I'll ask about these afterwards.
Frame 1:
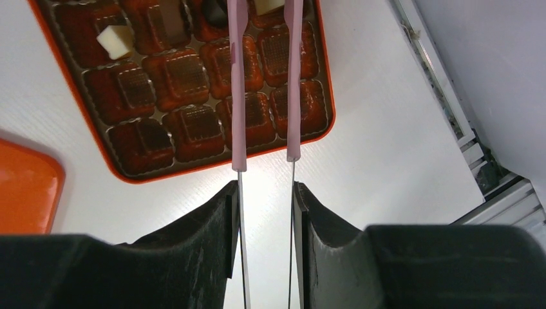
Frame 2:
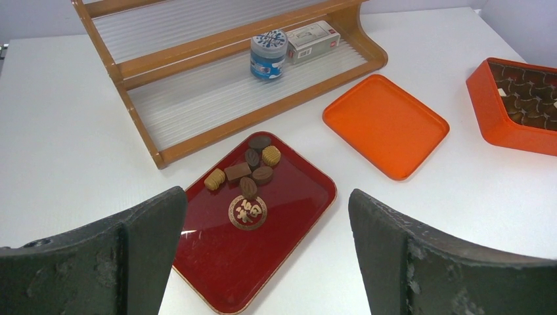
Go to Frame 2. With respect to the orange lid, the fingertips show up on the left side of the frame.
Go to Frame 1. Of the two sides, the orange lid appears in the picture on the left.
